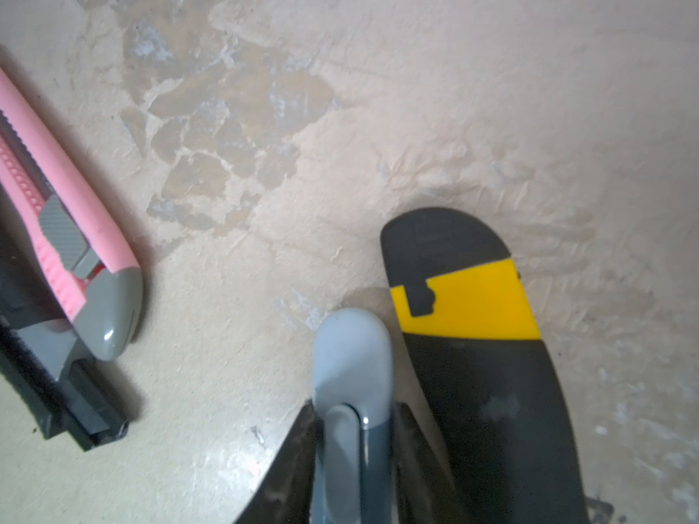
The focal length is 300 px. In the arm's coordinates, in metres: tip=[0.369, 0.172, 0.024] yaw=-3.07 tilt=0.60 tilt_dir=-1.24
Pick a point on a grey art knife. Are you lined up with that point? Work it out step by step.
Grey art knife: at (352, 358)
Going straight down, the gripper lands at: (357, 427)
Offset right in the picture ≈ 0.000 m
Offset up in the picture ≈ 0.022 m
Picture right, in the arm's axes = (cos(yaw), sin(yaw)) = (cos(-3.07), sin(-3.07)) = (-0.997, -0.072)
Picture up, in the arm's axes = (-sin(yaw), cos(yaw)) = (0.072, -0.997)
Move = offset right · picture right + offset up · picture up = 0.000 · (-0.997, -0.072) + 0.022 · (0.072, -0.997) = (0.002, -0.022) m
Goal = tip + move = (0.369, 0.172) + (0.002, -0.022) = (0.371, 0.150) m
Distance to move = √(0.002² + (-0.022)²) = 0.022 m
Lined up (within 0.02 m)? 0.022 ≥ 0.02, so no
